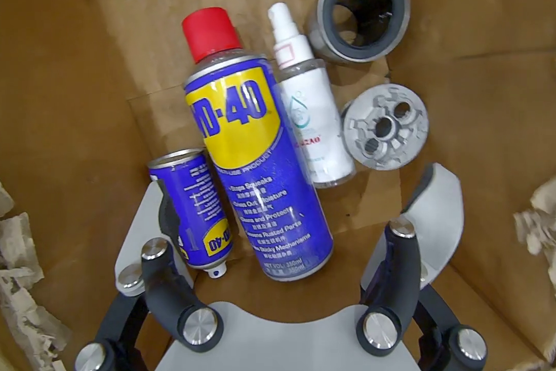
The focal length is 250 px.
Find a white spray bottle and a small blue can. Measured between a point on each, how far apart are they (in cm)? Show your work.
White spray bottle: pixel (309, 112), depth ≈ 17.7 cm
Small blue can: pixel (195, 209), depth ≈ 18.7 cm
Difference in the image plane ≈ 11.0 cm
Depth difference = 18.7 - 17.7 = 1.0 cm
Distance = √(difference in the image plane² + depth difference²) = √(11.0² + 1.0²) = 11.0 cm
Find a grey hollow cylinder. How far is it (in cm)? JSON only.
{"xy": [363, 17], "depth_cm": 17.7}
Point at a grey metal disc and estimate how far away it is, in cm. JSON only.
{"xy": [385, 126], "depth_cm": 16.6}
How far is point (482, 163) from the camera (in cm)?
12.5
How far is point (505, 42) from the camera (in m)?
0.098
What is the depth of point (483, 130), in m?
0.120
